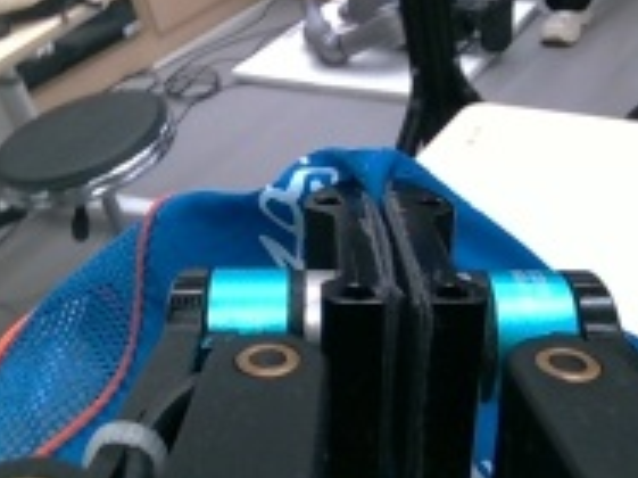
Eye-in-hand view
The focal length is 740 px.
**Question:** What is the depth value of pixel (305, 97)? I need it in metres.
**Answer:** 2.46 m

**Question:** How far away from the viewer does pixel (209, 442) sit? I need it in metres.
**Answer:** 0.06 m

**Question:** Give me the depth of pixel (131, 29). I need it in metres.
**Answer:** 2.93 m

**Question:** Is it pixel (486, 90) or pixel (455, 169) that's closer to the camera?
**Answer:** Pixel (455, 169)

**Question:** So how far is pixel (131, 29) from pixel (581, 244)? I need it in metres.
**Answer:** 2.62 m

